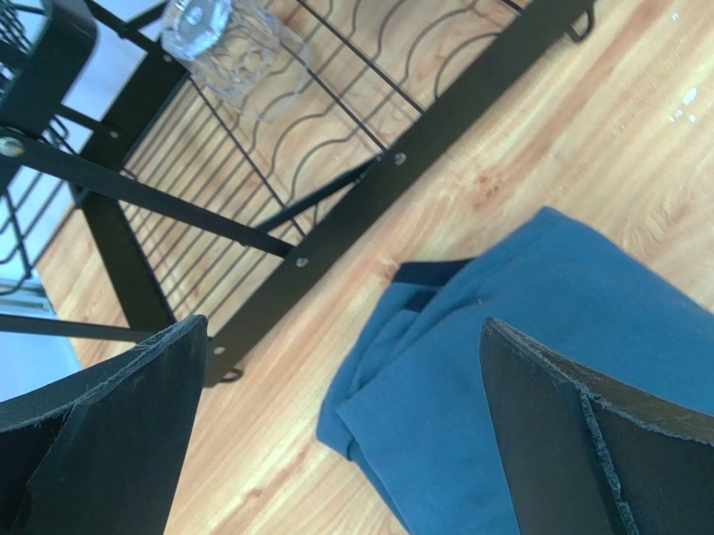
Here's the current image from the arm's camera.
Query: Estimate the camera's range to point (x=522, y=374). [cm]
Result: 11.4 centimeters
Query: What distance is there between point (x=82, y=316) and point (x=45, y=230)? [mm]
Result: 148 millimeters
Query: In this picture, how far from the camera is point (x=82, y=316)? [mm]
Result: 551 millimeters
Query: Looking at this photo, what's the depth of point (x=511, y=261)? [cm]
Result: 28.4 centimeters
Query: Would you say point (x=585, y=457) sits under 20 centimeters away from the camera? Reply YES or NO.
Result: YES
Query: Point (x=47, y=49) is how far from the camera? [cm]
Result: 16.5 centimeters
